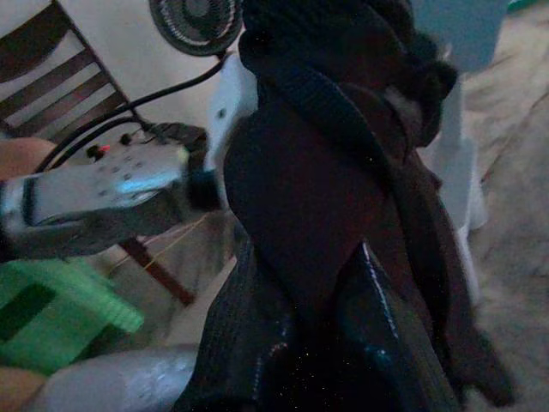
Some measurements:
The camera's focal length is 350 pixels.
pixel 302,288 compared to pixel 530,171, nearer: pixel 302,288
camera proximity pixel 77,238 vs pixel 509,143: pixel 77,238
direct distance pixel 509,143–pixel 48,183: 117.2 cm
pixel 539,257 distance from lens: 83.2 cm
pixel 129,223 depth (from camera): 23.5 cm
camera-to-pixel 48,183 distance: 23.4 cm
